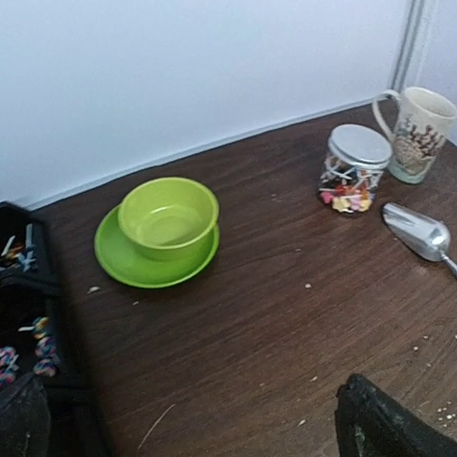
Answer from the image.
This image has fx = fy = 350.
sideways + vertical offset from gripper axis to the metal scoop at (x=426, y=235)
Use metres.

Right 0.313m, then down 0.097m

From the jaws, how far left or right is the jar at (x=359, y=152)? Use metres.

Right 0.211m

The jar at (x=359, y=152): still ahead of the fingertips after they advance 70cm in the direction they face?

No

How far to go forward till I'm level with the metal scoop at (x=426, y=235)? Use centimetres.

Roughly 29.0cm

